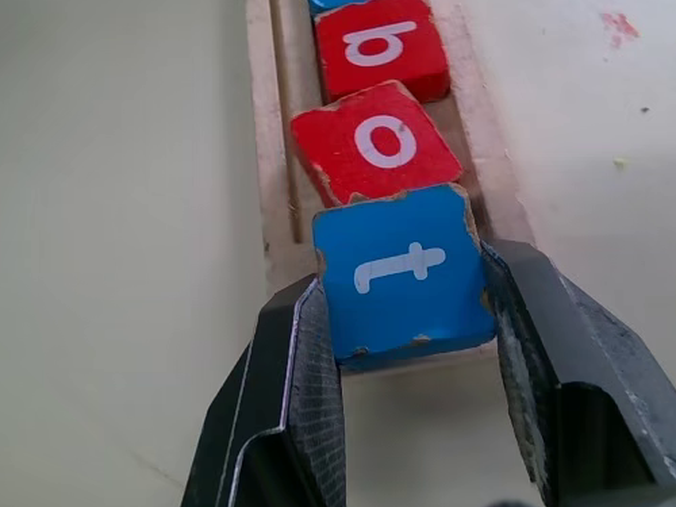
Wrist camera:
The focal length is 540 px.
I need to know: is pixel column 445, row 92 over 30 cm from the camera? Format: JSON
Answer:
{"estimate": false}
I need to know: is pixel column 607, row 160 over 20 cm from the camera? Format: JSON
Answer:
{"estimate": false}
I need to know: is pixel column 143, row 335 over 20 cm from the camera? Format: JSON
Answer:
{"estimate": false}
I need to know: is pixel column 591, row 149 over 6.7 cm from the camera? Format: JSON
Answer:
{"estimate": true}
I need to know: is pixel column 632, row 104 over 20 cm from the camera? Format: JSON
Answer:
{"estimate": false}
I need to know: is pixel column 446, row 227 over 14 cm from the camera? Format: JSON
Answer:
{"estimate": false}
